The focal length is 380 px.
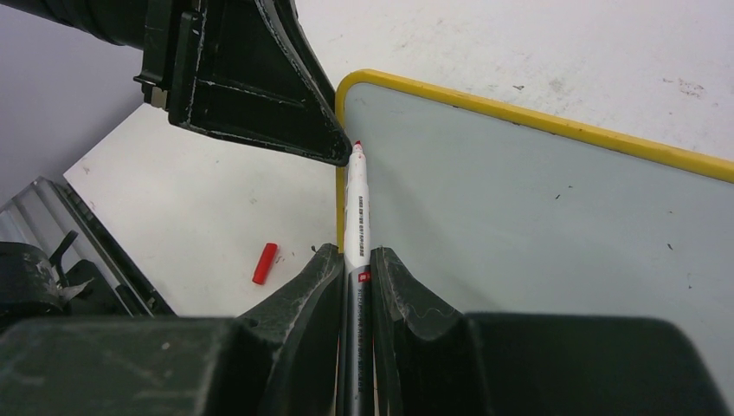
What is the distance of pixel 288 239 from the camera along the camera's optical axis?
391mm

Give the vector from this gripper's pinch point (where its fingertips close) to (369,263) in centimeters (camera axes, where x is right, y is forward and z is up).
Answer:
(0.5, -1.6, -0.1)

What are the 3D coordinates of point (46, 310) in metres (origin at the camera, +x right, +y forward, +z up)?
(-0.248, 0.289, -0.080)

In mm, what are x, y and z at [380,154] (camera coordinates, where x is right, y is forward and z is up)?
(9, 207, 29)

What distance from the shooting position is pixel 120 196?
47.6 cm

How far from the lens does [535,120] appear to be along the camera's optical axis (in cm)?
15.3

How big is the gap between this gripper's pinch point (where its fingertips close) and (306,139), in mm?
74

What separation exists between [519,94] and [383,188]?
0.28 m

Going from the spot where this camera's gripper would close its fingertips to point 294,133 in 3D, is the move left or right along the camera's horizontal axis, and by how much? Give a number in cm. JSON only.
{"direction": "left", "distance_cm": 3.2}

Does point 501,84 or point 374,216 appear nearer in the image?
point 374,216

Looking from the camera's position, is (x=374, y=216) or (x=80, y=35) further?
(x=80, y=35)

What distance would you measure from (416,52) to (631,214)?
38.5 centimetres

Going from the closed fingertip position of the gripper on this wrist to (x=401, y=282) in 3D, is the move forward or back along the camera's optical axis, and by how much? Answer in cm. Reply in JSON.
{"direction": "back", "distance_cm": 4.8}

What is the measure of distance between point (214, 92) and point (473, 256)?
0.513ft

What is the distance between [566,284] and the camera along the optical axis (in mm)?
182

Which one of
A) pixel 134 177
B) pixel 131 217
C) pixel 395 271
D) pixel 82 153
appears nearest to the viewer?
pixel 395 271

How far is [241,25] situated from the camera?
167 millimetres

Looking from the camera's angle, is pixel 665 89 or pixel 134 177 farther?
pixel 134 177

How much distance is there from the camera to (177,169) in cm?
47.5

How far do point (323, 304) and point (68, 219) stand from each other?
0.54m

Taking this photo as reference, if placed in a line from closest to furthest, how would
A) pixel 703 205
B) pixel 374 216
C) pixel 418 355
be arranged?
1. pixel 418 355
2. pixel 703 205
3. pixel 374 216

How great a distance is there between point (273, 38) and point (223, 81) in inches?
1.20

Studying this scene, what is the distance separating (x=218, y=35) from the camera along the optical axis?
16.6 cm

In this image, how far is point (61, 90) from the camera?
490mm

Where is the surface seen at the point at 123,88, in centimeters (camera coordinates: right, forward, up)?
(-35.5, 54.7, 17.5)

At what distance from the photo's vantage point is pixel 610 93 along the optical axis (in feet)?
1.27

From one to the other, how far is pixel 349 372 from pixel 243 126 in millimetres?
130
